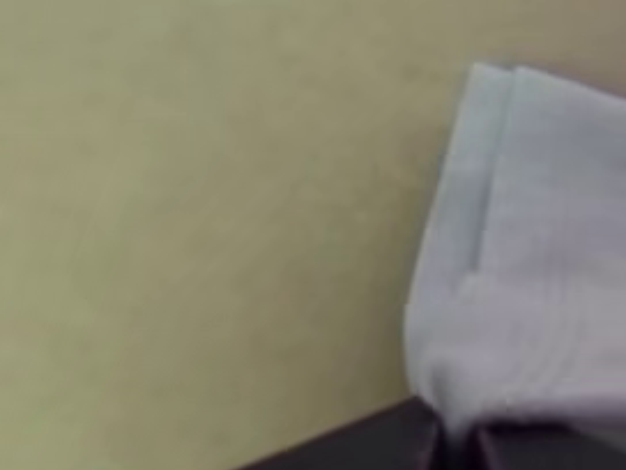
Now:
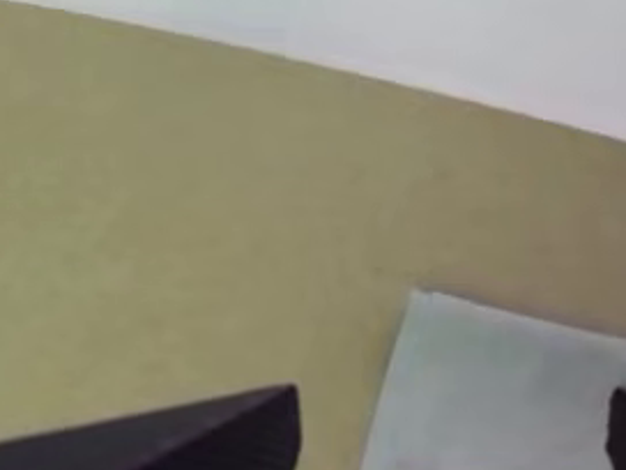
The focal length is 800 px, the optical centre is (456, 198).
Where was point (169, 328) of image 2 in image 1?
[10, 191]
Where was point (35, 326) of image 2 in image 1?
out of view
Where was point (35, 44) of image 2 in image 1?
out of view
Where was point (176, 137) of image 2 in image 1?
out of view
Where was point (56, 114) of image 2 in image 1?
out of view
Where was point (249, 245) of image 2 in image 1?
[171, 32]
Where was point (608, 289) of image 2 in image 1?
out of view
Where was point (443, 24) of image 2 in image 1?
out of view
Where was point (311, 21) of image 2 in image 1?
out of view
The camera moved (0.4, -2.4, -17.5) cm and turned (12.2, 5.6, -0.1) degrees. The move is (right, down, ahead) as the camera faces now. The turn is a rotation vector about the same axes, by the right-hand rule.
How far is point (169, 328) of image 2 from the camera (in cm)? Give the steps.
Same point in image 1: (10, 191)
Lens distortion: too large to triangulate
Estimated depth ≈ 32.5 cm
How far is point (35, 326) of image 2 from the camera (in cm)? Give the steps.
Same point in image 1: out of view, so can't triangulate
Estimated depth ≈ 30.6 cm
